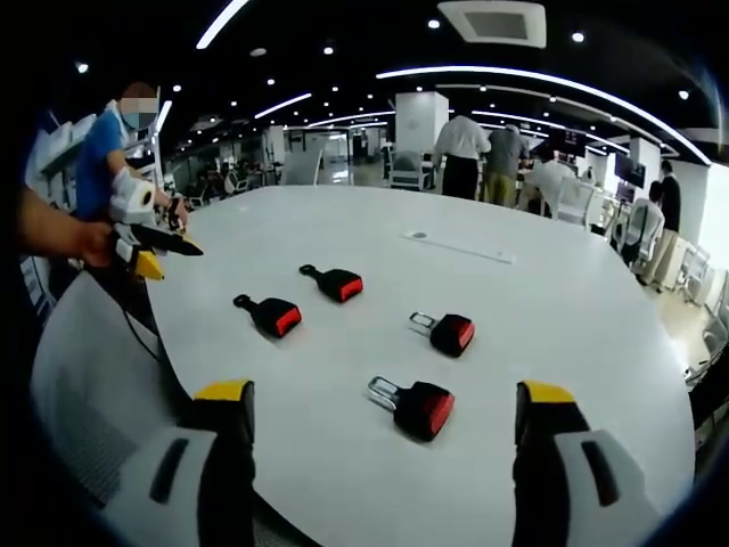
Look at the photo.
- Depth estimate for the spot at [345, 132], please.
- roughly 564 centimeters
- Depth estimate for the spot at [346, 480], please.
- roughly 16 centimeters
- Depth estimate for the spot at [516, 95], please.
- roughly 333 centimeters
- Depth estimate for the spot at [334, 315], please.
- roughly 36 centimeters
